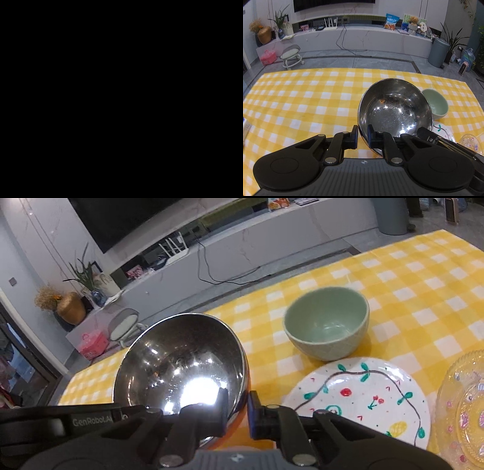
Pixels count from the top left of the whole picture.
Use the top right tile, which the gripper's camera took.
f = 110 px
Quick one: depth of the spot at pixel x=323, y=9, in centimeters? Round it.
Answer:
118 centimeters
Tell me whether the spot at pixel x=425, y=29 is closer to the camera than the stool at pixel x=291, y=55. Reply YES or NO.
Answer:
NO
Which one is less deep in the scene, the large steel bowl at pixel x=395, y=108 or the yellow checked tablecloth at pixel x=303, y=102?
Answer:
the large steel bowl
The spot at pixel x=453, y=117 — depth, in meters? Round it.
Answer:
0.29 meters
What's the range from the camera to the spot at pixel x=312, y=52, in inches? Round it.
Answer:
56 inches
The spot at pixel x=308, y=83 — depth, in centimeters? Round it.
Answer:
36 centimeters
